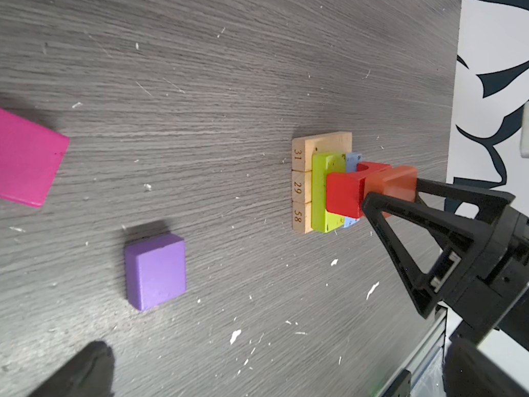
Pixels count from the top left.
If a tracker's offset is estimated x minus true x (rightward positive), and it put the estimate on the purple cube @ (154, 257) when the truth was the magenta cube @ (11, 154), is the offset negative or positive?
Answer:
Positive
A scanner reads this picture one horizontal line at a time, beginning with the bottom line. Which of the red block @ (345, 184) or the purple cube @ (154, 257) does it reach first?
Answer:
The purple cube
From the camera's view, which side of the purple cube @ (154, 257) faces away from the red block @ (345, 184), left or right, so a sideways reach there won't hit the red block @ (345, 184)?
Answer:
Left
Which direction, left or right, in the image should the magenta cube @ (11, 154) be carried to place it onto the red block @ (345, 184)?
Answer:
Right
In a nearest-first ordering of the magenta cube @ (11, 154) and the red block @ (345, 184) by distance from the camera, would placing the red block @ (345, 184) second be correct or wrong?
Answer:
Correct
